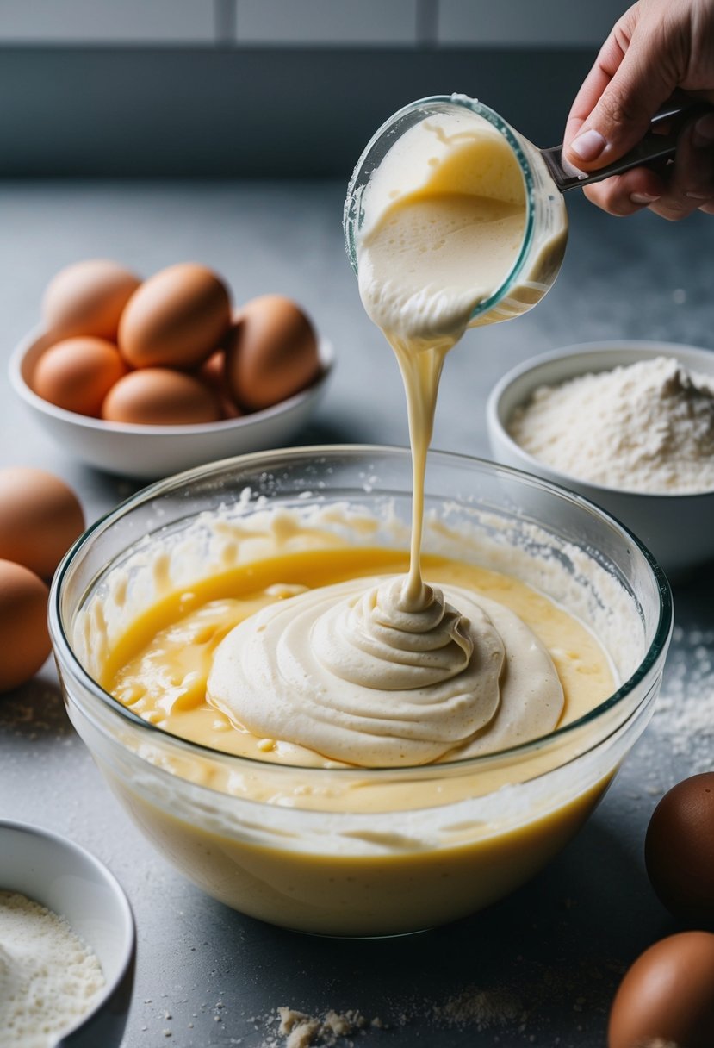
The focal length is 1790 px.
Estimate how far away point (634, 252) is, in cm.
128.2
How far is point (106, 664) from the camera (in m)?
0.73
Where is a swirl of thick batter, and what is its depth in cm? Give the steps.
Pixel: (387, 674)
Endpoints: (214, 668), (559, 683)
Size in the image = sqrt((559 - 214)^2 + (683 - 668)^2) = 345 px
Physical size: about 13.2 cm
Distance = focal length * physical size / size in the image = 1790 * 13.2 / 345 = 68.5 cm
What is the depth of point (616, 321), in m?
1.15
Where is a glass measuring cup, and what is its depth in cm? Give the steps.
Pixel: (535, 197)
Endpoints: (380, 127), (558, 271)
Size in the image = sqrt((558 - 380)^2 + (271 - 127)^2) = 229 px
Physical size: about 8.4 cm
Distance = focal length * physical size / size in the image = 1790 * 8.4 / 229 = 65.7 cm
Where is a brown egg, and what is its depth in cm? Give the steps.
Pixel: (160, 399)
Endpoints: (106, 397), (217, 401)
Size in the image = sqrt((217 - 106)^2 + (401 - 397)^2) = 111 px
Physical size: about 5.8 cm
Distance = focal length * physical size / size in the image = 1790 * 5.8 / 111 = 93.5 cm
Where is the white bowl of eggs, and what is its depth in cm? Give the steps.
Pixel: (166, 369)
Endpoints: (9, 363), (326, 375)
Size in the image = sqrt((326 - 9)^2 + (375 - 363)^2) = 317 px
Physical size: about 16.9 cm
Distance = focal length * physical size / size in the image = 1790 * 16.9 / 317 = 95.4 cm
